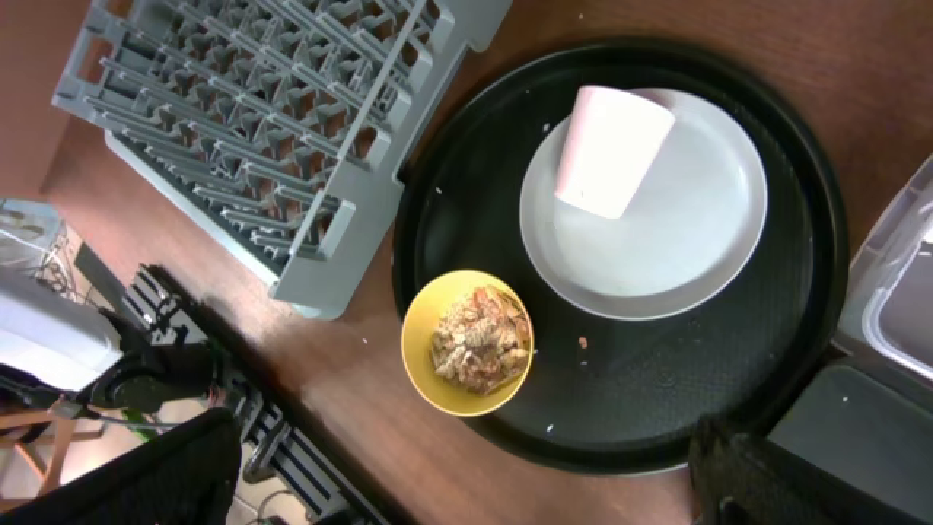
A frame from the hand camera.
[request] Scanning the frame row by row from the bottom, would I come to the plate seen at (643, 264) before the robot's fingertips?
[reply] no
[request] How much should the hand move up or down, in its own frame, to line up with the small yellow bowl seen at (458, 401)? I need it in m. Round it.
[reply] 0.21 m down
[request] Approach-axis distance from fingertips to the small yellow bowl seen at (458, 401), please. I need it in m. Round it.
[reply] 0.25 m
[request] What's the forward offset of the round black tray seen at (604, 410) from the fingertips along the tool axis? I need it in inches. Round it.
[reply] 9 in
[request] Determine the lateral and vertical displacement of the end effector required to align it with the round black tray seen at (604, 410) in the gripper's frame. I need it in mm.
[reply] 115 mm right, 201 mm down
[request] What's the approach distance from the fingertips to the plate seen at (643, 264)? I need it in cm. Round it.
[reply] 28 cm
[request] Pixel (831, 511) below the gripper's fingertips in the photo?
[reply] yes
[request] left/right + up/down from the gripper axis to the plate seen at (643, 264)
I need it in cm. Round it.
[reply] 15 cm right, 9 cm down
